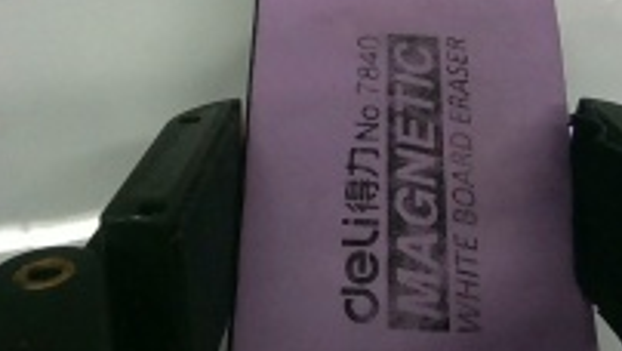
Q: What's farther from the viewpoint: the spot at <537, 186> or the spot at <23, 23>? Tell me briefly.
A: Probably the spot at <23, 23>.
Q: What's farther from the viewpoint: the spot at <16, 334> or the spot at <84, 220>? Tell me briefly.
A: Probably the spot at <84, 220>.
Q: What's farther from the viewpoint: the spot at <29, 312> or the spot at <177, 35>? Tell me briefly.
A: Probably the spot at <177, 35>.
Q: Quick check: how far is the spot at <23, 23> from the spot at <463, 161>? Answer in a sentence.
A: It comes to 0.108 m.
Q: What is the Euclidean distance between the spot at <29, 312> and the spot at <16, 334>? Tell me briefly.
A: Estimated: 0.003 m.
Q: Find the depth of the spot at <463, 161>. Tell me briefly.
A: Somewhere near 0.089 m.
Q: The spot at <537, 186> is how far from the spot at <84, 220>? Tell me briefly.
A: Straight line: 0.086 m.
